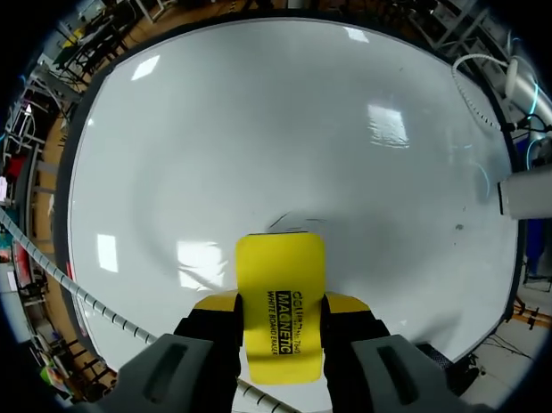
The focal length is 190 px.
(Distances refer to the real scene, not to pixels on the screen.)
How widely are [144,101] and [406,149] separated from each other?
317 mm

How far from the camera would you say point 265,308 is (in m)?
0.09

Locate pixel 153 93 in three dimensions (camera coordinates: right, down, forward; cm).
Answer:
(-16.1, -15.0, 17.4)

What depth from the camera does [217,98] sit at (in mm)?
167

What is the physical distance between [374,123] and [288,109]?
0.09 m

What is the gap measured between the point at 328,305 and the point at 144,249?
0.570 ft

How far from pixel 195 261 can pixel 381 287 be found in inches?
6.72

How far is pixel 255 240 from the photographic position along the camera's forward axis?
0.328 ft

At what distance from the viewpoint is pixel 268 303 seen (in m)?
0.09

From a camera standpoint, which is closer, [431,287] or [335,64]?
[431,287]

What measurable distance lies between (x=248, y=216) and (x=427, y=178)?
189mm

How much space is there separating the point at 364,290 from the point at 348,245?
1.84 inches

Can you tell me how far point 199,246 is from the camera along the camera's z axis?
15.2cm

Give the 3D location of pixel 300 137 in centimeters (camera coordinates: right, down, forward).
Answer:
(2.2, -6.2, 15.9)

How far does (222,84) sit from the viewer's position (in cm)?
16.9

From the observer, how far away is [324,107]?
0.16 metres

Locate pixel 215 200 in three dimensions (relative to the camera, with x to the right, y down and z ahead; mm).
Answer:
(-52, -5, 155)

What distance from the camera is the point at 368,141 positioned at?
0.16 m

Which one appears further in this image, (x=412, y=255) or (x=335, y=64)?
(x=335, y=64)

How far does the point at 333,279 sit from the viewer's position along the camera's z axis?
0.15 meters
